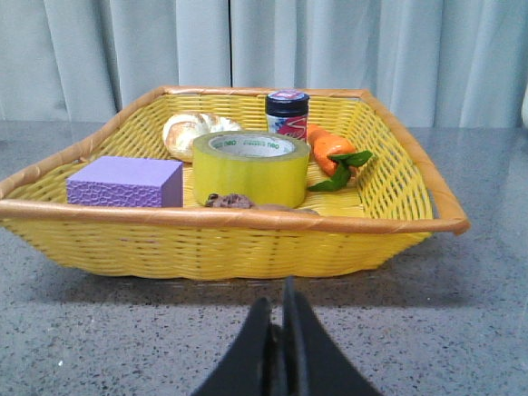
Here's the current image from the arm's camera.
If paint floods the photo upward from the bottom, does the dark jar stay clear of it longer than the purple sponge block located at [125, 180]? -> Yes.
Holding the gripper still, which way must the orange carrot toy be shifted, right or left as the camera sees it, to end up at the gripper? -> Left.
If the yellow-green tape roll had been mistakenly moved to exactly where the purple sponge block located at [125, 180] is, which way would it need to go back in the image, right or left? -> Right.
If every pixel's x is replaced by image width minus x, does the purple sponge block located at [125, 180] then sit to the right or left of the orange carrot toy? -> Right.
